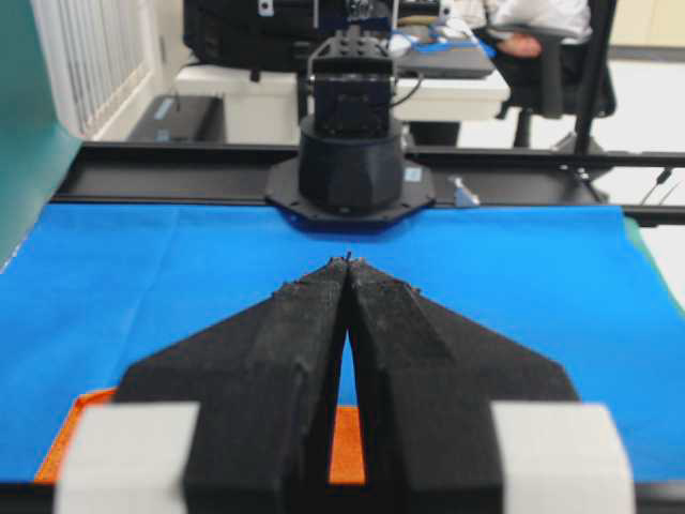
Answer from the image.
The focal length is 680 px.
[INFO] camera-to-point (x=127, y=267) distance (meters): 0.72
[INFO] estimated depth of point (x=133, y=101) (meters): 1.60
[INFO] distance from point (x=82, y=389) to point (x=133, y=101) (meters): 1.59
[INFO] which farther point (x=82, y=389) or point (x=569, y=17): point (x=569, y=17)
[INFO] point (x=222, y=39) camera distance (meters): 1.52
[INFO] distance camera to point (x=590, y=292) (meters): 0.67
